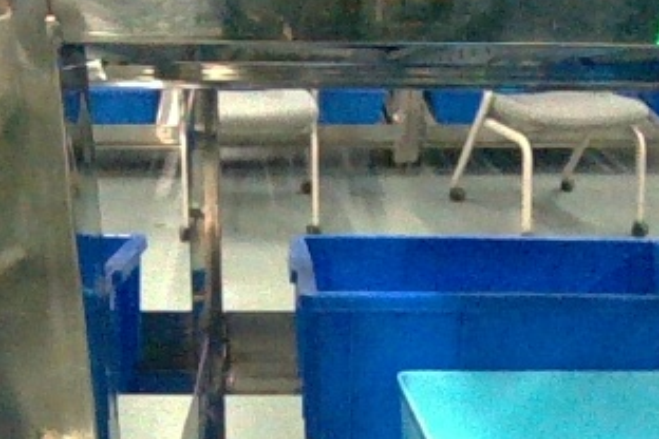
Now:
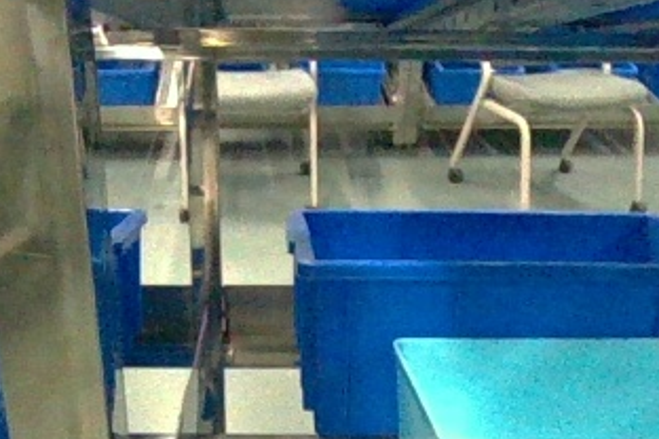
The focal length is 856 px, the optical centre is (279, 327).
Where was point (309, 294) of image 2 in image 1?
[311, 326]
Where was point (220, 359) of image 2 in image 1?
[221, 386]
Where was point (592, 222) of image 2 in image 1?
[597, 249]
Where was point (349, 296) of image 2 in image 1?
[352, 328]
